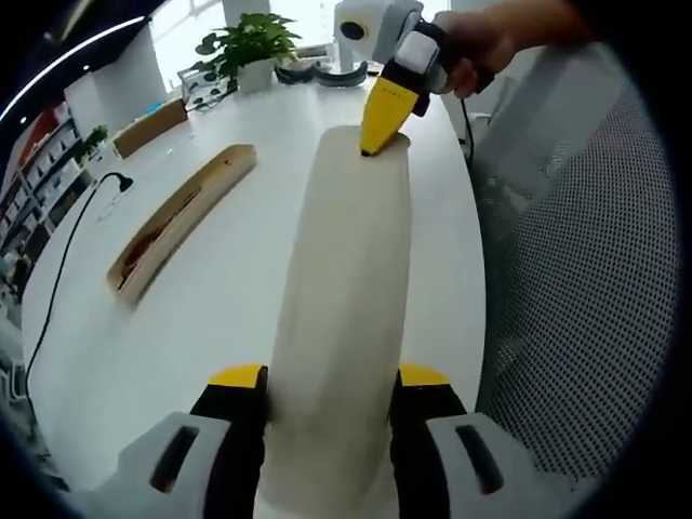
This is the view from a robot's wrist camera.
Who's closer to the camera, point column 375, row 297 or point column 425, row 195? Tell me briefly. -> Closer: point column 375, row 297
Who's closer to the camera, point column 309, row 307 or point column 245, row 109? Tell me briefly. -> Closer: point column 309, row 307
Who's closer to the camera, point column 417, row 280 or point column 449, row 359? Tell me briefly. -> Closer: point column 449, row 359
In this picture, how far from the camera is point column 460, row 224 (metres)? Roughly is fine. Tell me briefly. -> I'd say 0.19 m.
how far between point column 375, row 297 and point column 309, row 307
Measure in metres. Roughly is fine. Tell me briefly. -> Estimated: 0.03 m.
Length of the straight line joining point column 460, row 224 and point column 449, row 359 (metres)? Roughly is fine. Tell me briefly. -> They're about 0.12 m apart.
